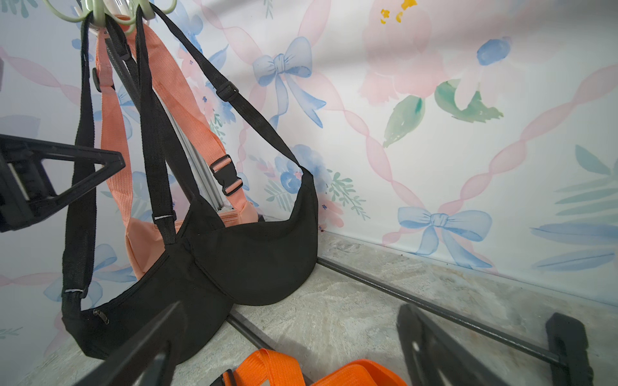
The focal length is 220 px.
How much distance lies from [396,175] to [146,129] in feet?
1.36

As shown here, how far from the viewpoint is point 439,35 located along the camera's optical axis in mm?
287

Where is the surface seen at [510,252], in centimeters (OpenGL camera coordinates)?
(36.8, -9.4, -36.9)

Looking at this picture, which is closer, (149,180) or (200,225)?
(149,180)

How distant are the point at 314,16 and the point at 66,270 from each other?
19.32 inches

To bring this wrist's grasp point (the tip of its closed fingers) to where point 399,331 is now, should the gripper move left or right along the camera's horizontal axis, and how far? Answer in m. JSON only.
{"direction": "right", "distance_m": 0.045}

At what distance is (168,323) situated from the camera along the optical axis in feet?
0.27

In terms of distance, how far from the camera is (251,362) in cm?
33.6

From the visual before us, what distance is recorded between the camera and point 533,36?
0.809 ft

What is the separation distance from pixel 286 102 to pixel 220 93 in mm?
184

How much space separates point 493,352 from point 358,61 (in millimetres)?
447

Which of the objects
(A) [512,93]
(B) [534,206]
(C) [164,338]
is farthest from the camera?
(B) [534,206]

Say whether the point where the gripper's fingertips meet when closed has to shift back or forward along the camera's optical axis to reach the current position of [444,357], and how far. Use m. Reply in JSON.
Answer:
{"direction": "back", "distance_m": 0.029}

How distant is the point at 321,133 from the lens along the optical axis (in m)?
0.46

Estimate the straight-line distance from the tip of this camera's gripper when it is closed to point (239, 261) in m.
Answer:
0.32

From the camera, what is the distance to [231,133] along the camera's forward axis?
597 millimetres

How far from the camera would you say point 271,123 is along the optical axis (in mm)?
508

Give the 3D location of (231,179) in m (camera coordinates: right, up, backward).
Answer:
(-0.120, 0.023, -0.405)

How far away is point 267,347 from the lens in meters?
0.36

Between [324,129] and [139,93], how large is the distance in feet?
1.01

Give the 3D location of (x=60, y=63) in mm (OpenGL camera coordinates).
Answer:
(-507, 261, -465)

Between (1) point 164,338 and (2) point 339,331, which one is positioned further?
(2) point 339,331

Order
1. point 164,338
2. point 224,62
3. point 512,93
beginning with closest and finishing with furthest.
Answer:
point 164,338
point 512,93
point 224,62

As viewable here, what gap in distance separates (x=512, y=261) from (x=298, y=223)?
0.38 m

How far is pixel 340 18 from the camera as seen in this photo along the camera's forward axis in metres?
0.34

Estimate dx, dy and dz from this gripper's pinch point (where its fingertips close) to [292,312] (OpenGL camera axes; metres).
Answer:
(-0.005, -0.161, -0.315)
